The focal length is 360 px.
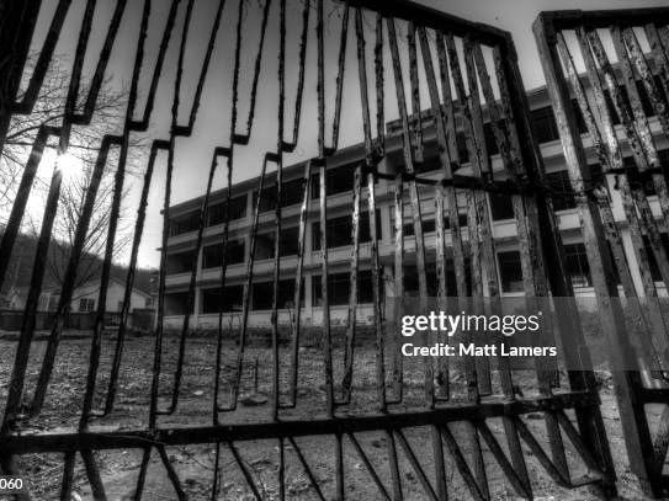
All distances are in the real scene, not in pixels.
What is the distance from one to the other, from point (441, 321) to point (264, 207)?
25034mm

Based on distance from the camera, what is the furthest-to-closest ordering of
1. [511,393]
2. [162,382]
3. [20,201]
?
1. [162,382]
2. [511,393]
3. [20,201]

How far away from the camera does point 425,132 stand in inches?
731

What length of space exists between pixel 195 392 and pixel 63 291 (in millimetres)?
5086

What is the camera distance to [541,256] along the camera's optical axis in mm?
2436

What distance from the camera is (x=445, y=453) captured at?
292cm

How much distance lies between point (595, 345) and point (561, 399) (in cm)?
1056

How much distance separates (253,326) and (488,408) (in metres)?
22.9

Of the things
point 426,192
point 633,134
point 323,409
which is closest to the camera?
point 633,134

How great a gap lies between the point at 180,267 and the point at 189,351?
859 inches

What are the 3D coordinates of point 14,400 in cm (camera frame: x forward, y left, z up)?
(121, 114, -53)

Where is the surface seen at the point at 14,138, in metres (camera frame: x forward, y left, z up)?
(7.55, 7.10, 2.48)

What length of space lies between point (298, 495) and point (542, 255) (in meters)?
2.20

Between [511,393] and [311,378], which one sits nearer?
[511,393]

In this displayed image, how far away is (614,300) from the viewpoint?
2.47 m

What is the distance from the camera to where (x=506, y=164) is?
2689mm

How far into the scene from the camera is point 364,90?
8.01 feet

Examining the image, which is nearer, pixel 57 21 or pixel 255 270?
pixel 57 21

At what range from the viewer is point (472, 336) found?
7.13 ft

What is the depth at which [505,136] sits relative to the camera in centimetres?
282

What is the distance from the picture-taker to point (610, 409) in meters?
4.93

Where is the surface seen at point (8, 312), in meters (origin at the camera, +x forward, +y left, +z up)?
(18.80, 18.02, -3.40)

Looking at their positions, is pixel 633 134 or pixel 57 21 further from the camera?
pixel 633 134
